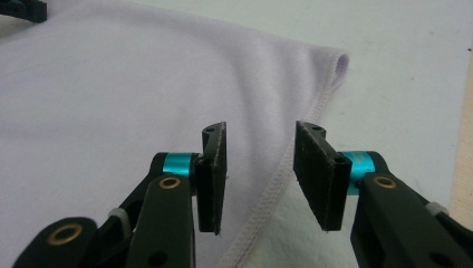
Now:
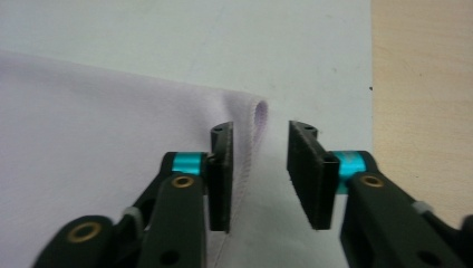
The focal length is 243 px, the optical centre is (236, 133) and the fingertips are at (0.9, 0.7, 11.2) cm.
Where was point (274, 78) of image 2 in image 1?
[370, 37]
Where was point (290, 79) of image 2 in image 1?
[385, 39]
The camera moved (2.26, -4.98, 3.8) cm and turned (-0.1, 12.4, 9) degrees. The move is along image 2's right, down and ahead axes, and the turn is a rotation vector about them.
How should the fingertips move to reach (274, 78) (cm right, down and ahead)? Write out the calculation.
In image 1: (370, 37)
Lens distortion: small
Corrected for the turn = (370, 37) rotated by (0.1, -12.4, -9) degrees = (293, 30)
Shift in y = 30 − 78 = -48 px
Pixels from centre = 30 − 133 = -103 px
Depth = (focal length × move down − pixels from centre × move ahead) / shift = (243 × (-4.98) − (-103) × 3.8) / (-48) = (-1210.14 − (-391.4)) / (-48) = -818.74 / (-48) = 17.1 cm
Right of the camera = (x − centre x) × depth / focal length = (274 − 236) × 17.1 / 243 = 2.7 cm
Down from the camera = (y − centre y) × depth / focal length = (78 − 133) × 17.1 / 243 = -3.9 cm
From the fingertips = (right, down, depth) − fingertips = (2.7, -3.9, 17.1) − (0.9, 0.7, 11.2) = (1.8, -4.6, 5.9) cm
Between the fingers? no
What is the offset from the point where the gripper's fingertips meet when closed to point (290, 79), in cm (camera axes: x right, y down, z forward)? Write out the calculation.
In image 1: (385, 39)
Lens distortion: small
Corrected for the turn = (385, 39) rotated by (0.1, -12.4, -9) degrees = (306, 31)
Shift in y = 31 − 79 = -48 px
Pixels from centre = 31 − 133 = -102 px
Depth = (focal length × move down − pixels from centre × move ahead) / shift = (243 × (-4.98) − (-102) × 3.8) / (-48) = (-1210.14 − (-387.6)) / (-48) = -822.54 / (-48) = 17.1 cm
Right of the camera = (x − centre x) × depth / focal length = (290 − 236) × 17.1 / 243 = 3.8 cm
Down from the camera = (y − centre y) × depth / focal length = (79 − 133) × 17.1 / 243 = -3.8 cm
From the fingertips = (right, down, depth) − fingertips = (3.8, -3.8, 17.1) − (0.9, 0.7, 11.2) = (2.9, -4.5, 5.9) cm
Between the fingers? no
